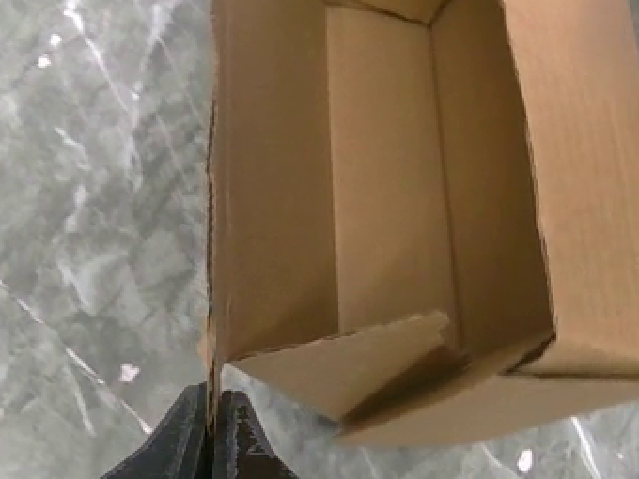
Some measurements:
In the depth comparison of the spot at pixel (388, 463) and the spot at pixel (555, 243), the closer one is the spot at pixel (555, 243).
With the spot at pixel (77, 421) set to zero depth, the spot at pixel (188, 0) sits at 7.4 centimetres.
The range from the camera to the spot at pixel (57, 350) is 23.2 centimetres.
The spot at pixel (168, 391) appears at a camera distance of 23.7 centimetres.
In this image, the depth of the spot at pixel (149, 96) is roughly 27.7 centimetres.
